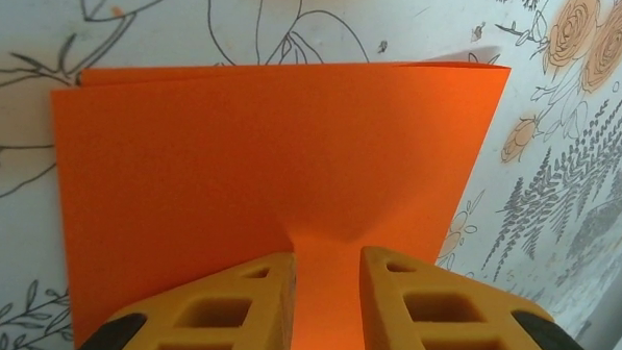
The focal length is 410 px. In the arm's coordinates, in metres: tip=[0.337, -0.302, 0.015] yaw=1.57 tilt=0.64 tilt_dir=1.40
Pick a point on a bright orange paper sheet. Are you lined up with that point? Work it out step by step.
Bright orange paper sheet: at (194, 175)
Where the gripper would land if it went straight down: (320, 261)
Gap right in the picture ≈ -0.023 m
Gap up in the picture ≈ 0.037 m
Picture right, in the arm's axes = (cos(yaw), sin(yaw)) = (cos(1.57), sin(1.57)) = (0.001, 1.000)
Picture up, in the arm's axes = (-sin(yaw), cos(yaw)) = (-1.000, 0.001)
Move = gap right * picture right + gap up * picture up = -0.023 * (0.001, 1.000) + 0.037 * (-1.000, 0.001) = (-0.037, -0.023) m
Goal = tip + move = (0.337, -0.302) + (-0.037, -0.023) = (0.300, -0.325) m
Length of the move = sqrt((-0.037)^2 + (-0.023)^2) = 0.044 m
Lined up (within 0.02 m)? 0.044 >= 0.02, so no
